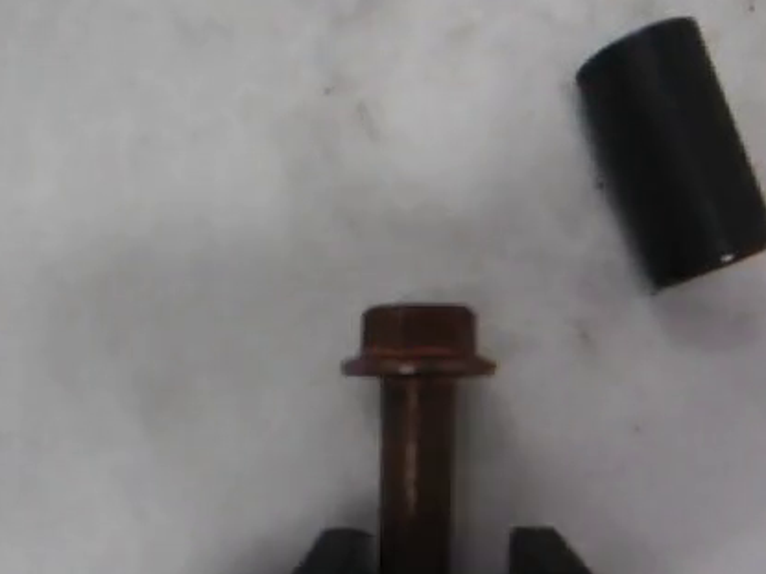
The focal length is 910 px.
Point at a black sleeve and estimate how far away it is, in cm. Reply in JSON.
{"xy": [678, 152], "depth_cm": 11.9}
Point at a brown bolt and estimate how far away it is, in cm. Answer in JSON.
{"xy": [416, 482], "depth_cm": 11.3}
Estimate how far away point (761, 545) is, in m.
0.13
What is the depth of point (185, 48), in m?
0.13
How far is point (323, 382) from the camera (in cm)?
12.5
